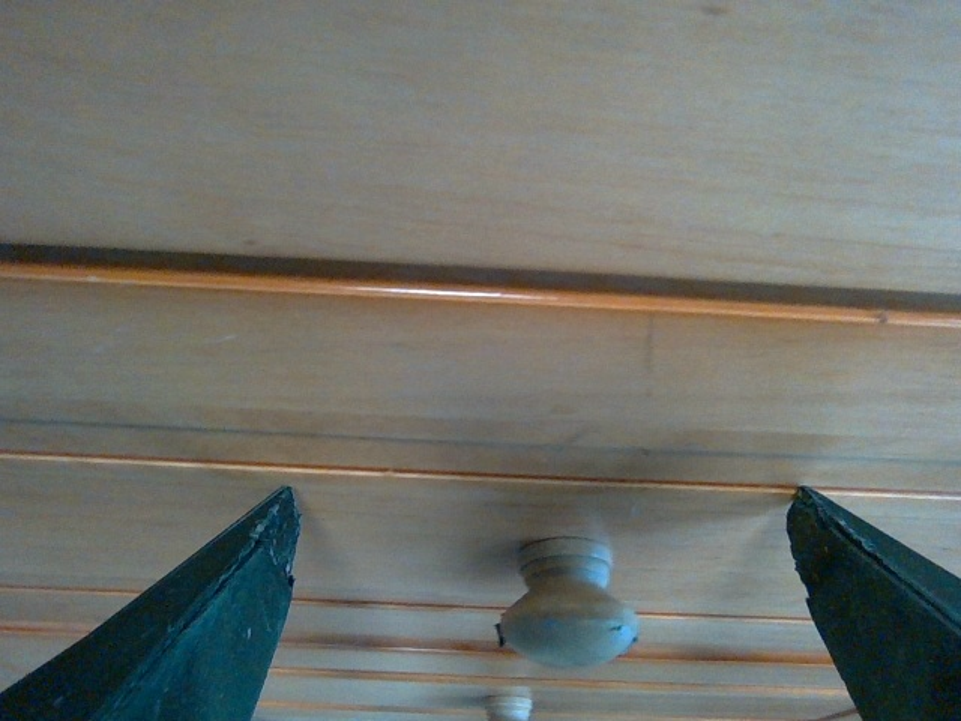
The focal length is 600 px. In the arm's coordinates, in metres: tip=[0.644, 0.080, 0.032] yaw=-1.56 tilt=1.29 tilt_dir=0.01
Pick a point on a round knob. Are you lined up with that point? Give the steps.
Round knob: at (566, 610)
Going straight down, the gripper lands at: (528, 501)
Gap right in the picture: about 0.008 m
Gap up in the picture: about -0.011 m
Picture right, in the arm's axes = (cos(yaw), sin(yaw)) = (cos(-1.56), sin(-1.56)) = (0.011, -1.000)
Picture up, in the arm's axes = (-sin(yaw), cos(yaw)) = (1.000, 0.011)
Move = gap right * picture right + gap up * picture up = 0.008 * (0.011, -1.000) + (-0.011) * (1.000, 0.011) = (-0.011, -0.008) m
Goal = tip + move = (0.644, 0.080) + (-0.011, -0.008) = (0.633, 0.072) m
Distance to move = sqrt((-0.011)^2 + (-0.008)^2) = 0.014 m
Lined up (within 0.02 m)? 0.014 < 0.02, so yes
